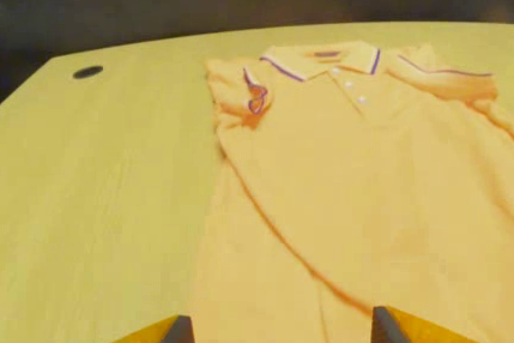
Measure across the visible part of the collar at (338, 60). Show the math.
Real size ≈ 16.7 cm
Opposite edges: (273, 65), (379, 57)
Apparent size = √((379 − 273)² + (65 − 57)²) = 106 px
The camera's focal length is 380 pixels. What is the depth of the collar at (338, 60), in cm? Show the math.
Distance = focal length × real size ÷ apparent size = 380 × 16.7 ÷ 106 = 59.9 cm
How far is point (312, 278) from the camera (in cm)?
24.5
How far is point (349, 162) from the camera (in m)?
0.35
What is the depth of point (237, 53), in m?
0.67
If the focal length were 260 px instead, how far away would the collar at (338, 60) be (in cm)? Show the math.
Distance = focal length × real size ÷ apparent size = 260 × 16.7 ÷ 106 = 41.0 cm
